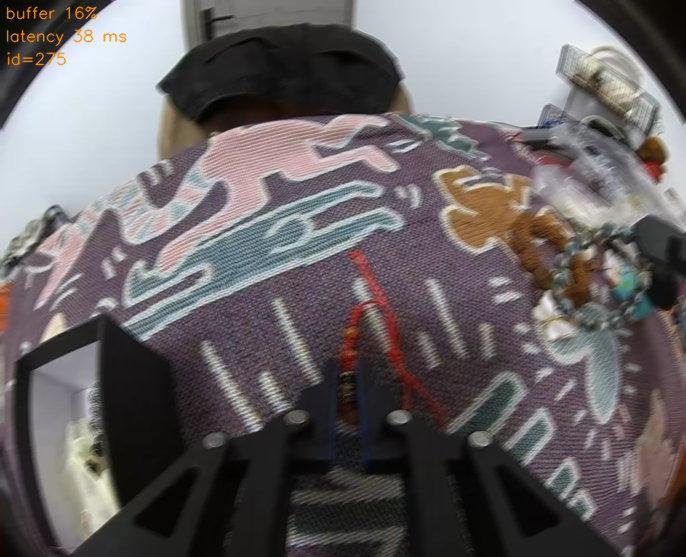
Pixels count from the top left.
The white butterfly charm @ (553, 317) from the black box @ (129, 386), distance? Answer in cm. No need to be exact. 25
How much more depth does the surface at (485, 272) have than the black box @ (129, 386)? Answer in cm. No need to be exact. 9
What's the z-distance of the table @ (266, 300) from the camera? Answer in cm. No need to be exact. 15
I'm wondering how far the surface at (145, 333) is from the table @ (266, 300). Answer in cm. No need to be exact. 9
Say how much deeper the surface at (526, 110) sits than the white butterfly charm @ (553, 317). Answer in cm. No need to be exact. 36
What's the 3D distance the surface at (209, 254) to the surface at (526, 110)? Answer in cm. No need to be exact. 92
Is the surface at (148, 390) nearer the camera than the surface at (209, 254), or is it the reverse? surface at (148, 390)
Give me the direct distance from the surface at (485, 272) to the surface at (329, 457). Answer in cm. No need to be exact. 16
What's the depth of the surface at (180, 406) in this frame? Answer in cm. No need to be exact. 11
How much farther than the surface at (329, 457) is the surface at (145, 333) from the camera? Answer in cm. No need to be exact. 7
